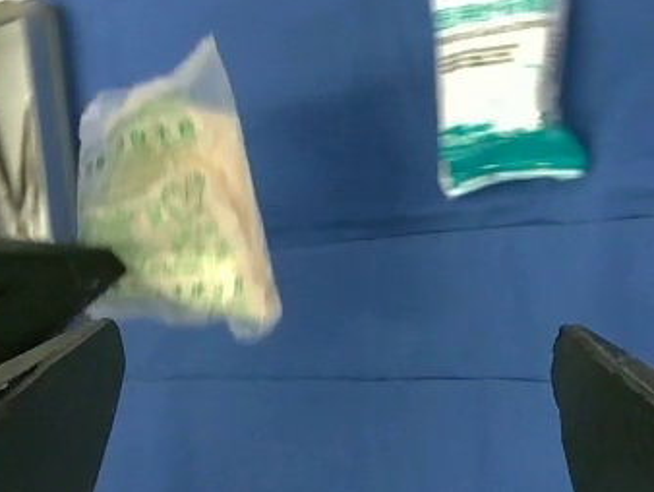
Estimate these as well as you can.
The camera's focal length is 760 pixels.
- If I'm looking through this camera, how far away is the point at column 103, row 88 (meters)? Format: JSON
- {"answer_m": 0.441}
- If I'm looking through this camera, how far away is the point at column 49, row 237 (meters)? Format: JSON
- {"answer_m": 0.431}
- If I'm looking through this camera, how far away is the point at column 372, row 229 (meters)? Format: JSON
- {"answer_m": 0.361}
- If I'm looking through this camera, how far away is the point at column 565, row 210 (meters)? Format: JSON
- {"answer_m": 0.314}
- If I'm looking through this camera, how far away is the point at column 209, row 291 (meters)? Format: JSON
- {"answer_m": 0.278}
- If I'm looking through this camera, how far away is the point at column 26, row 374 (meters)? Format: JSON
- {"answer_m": 0.115}
